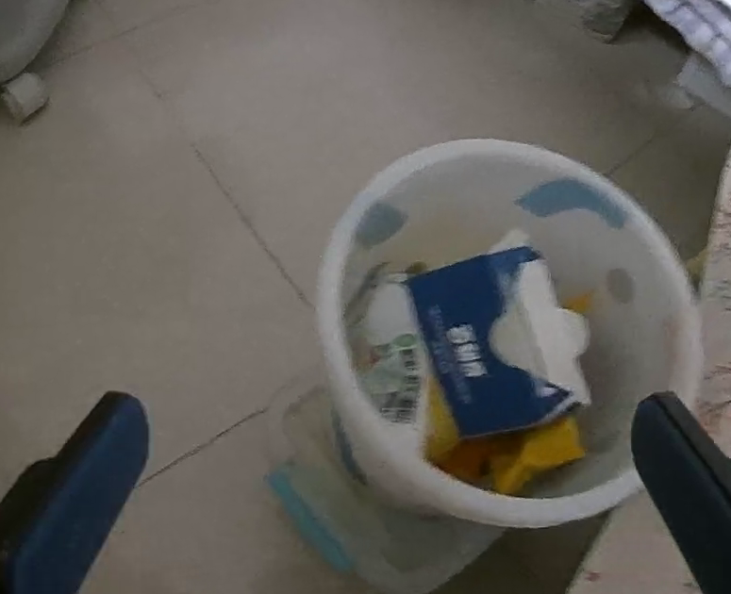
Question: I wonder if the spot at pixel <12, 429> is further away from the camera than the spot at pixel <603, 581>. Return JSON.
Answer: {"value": true}

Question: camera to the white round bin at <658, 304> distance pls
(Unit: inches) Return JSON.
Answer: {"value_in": 10.6}

